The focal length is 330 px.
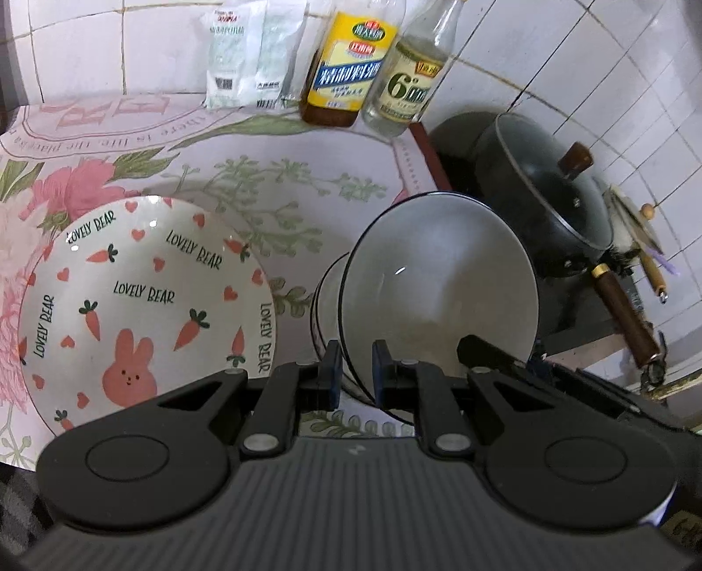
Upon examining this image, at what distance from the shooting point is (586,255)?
0.342 m

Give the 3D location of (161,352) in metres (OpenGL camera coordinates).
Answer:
(-0.137, -0.056, -0.198)

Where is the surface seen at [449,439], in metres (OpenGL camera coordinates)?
(0.020, -0.035, -0.061)

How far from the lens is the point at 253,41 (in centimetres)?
29.6

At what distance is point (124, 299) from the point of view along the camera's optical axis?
0.202 meters

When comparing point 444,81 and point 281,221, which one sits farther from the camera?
point 444,81

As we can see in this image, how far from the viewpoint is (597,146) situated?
0.592 m

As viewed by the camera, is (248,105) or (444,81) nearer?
(248,105)

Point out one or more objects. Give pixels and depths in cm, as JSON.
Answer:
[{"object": "yellow-label bottle", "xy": [347, 66], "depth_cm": 32.8}, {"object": "Lovely Bear plate", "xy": [145, 299], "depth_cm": 21.0}, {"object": "tilted white dark-rimmed bowl", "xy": [439, 281], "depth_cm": 19.9}]

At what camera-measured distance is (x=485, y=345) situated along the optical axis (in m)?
0.170

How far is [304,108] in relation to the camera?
385 mm

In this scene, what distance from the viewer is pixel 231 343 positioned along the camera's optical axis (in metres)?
0.218

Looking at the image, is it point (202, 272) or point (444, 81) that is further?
point (444, 81)

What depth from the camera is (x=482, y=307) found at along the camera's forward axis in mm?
192

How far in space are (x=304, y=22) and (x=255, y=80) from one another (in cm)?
9.5

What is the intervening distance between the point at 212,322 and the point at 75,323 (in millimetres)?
115

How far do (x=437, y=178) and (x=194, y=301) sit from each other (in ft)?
1.152

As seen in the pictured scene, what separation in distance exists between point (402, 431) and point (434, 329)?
0.392 feet
